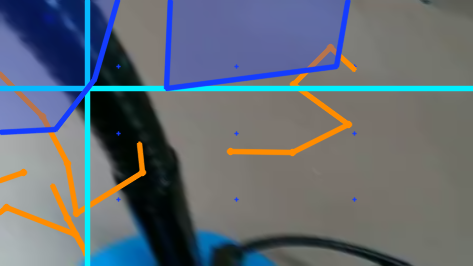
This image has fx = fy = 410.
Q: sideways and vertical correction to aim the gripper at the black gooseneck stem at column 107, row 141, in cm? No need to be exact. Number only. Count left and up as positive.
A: (1, 6)
